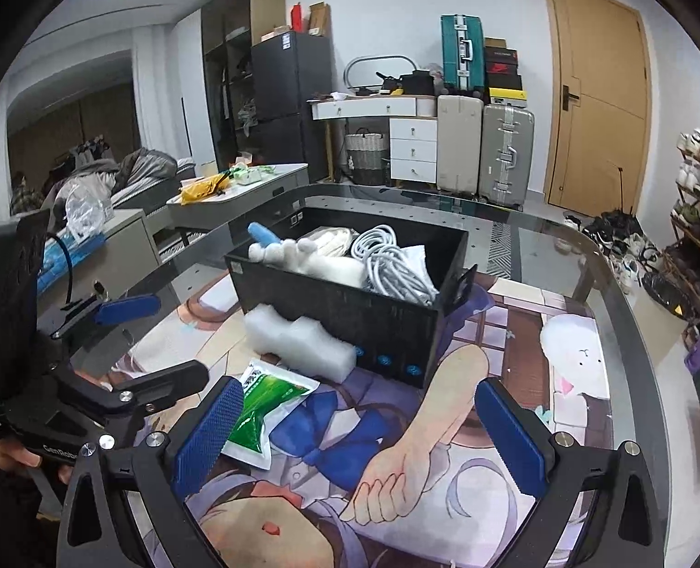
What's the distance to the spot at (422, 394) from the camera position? 19 cm
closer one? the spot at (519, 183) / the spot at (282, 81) the spot at (519, 183)
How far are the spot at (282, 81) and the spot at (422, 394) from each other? 252 cm
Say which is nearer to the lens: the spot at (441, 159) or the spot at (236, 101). the spot at (441, 159)
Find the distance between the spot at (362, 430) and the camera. 17 cm
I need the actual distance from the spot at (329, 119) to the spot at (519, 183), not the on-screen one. 152 cm
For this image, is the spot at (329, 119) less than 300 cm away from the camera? yes
